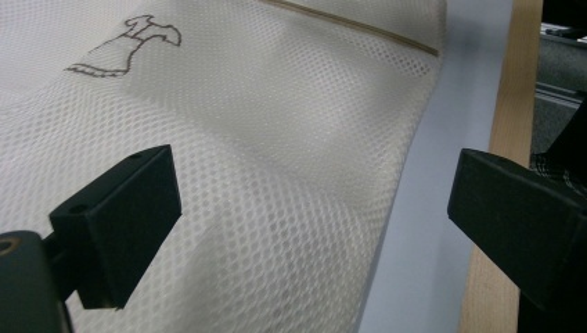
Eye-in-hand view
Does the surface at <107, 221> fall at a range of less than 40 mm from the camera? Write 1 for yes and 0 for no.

0

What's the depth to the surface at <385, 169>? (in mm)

166 mm

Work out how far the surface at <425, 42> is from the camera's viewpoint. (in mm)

225 mm

